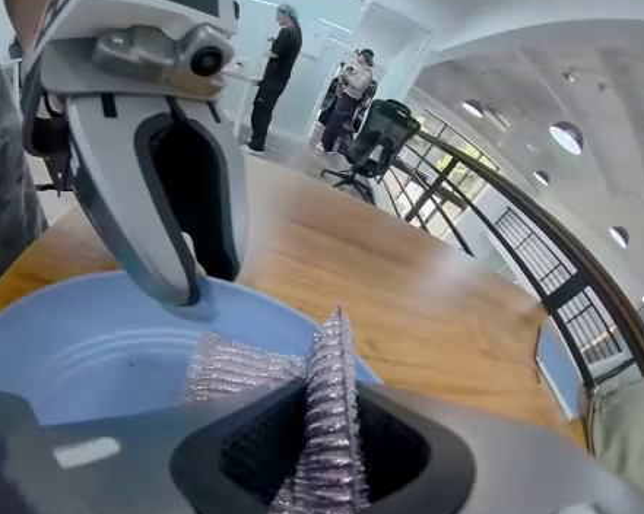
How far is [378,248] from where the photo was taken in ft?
0.914

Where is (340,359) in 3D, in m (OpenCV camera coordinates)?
(0.009, 0.047, 0.094)

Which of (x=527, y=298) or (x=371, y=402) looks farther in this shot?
(x=527, y=298)

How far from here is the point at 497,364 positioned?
0.212 metres

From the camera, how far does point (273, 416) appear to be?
0.230 feet

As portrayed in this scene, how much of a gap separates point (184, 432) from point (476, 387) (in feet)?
0.814

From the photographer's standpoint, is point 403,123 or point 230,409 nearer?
point 230,409

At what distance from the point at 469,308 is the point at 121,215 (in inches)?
14.20

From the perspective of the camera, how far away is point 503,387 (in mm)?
187

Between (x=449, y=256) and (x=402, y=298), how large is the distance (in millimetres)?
211

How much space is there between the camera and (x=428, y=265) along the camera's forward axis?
308 mm

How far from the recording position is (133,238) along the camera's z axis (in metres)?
0.068

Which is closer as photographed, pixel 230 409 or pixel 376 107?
pixel 230 409

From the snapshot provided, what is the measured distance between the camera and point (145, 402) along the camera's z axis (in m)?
0.075

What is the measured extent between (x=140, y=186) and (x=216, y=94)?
0.081 meters

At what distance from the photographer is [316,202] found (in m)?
0.304

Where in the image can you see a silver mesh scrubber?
(240, 370)

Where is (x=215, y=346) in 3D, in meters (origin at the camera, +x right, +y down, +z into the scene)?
(-0.063, 0.052, 0.116)
